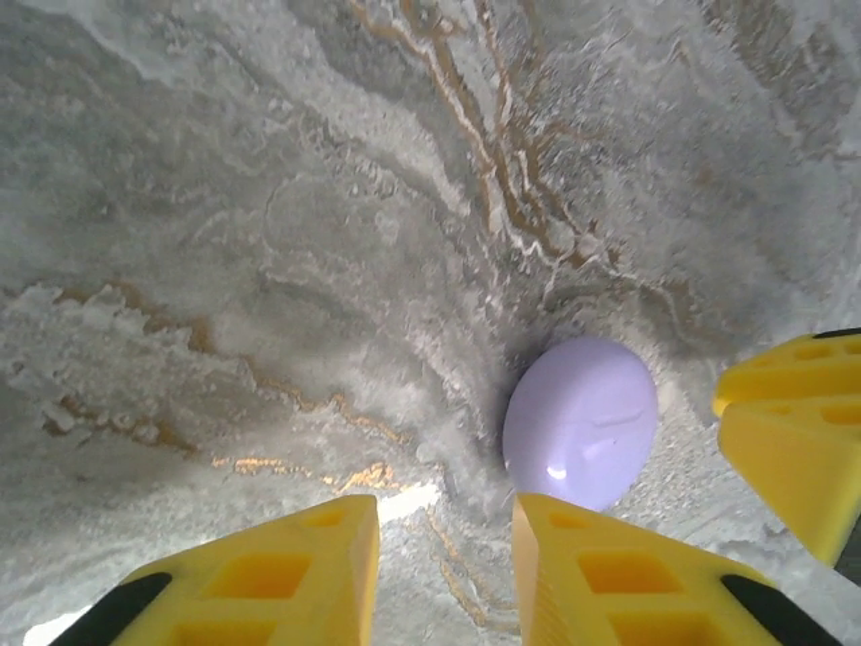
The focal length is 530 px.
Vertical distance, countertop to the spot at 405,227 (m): 0.000
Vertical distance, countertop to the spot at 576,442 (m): 0.022
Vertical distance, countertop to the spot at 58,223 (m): 0.000
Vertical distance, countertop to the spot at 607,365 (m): 0.020
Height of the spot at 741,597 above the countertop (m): 0.082
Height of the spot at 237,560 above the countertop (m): 0.045
